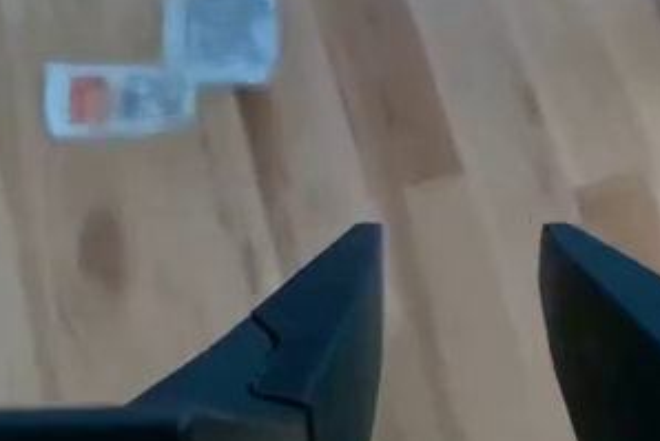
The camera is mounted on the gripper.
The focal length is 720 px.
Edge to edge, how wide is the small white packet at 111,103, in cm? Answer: 3.2 cm
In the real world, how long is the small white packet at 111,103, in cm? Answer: 6.1 cm
